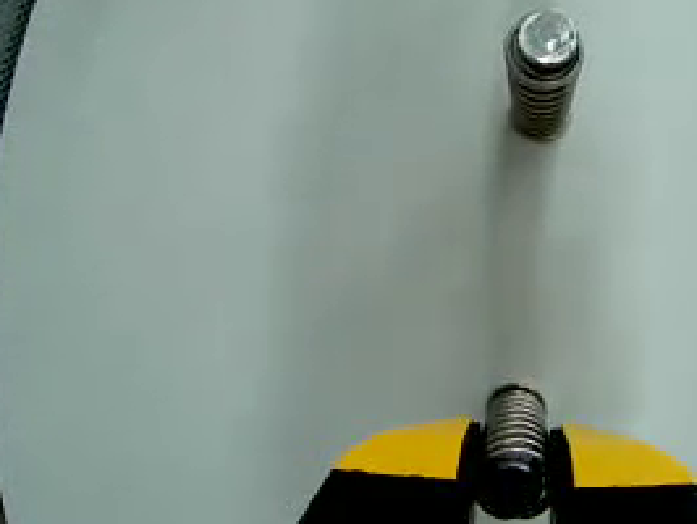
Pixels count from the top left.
The direct distance between the surface at (53, 203) and the surface at (69, 100) works out to 4 centimeters.
From the lens, the surface at (336, 161) is about 16 centimeters away.
As the crow flies, the surface at (176, 488) to the surface at (336, 161) is 13 centimeters.
The camera is separated from the surface at (203, 1) by 18 centimeters.
The surface at (176, 488) appears at a camera distance of 19 centimeters.
distance from the surface at (203, 1) to the surface at (609, 347) is roughly 18 centimeters
Comparing the surface at (69, 100) and the surface at (609, 347), the smaller distance from the camera belongs to the surface at (609, 347).
From the camera's viewpoint, the farther of the surface at (53, 203) and the surface at (360, 37) is the surface at (53, 203).
